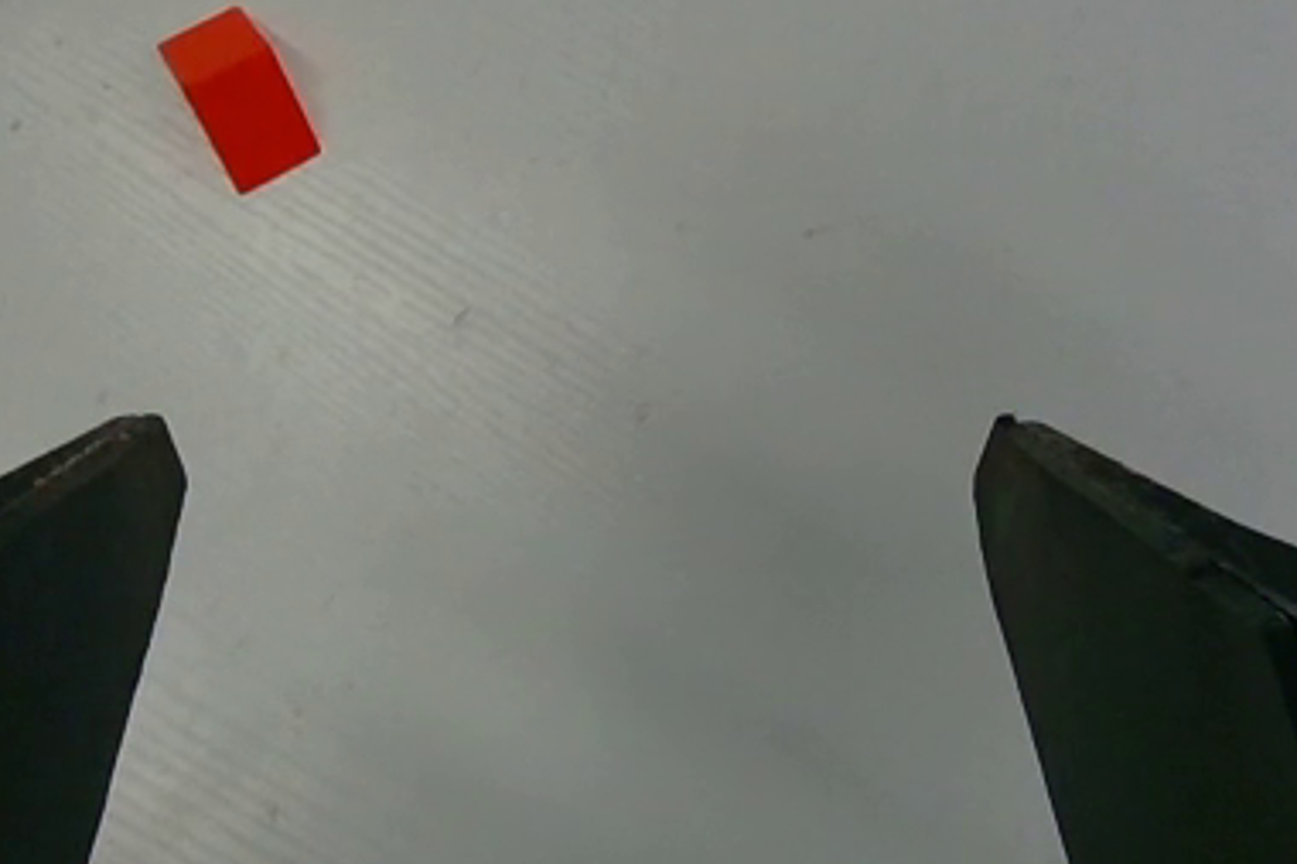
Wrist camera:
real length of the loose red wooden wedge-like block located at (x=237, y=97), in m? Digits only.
0.045
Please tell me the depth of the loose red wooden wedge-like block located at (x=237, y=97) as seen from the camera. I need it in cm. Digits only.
34.3
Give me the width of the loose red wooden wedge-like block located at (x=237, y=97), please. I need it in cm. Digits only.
2.5
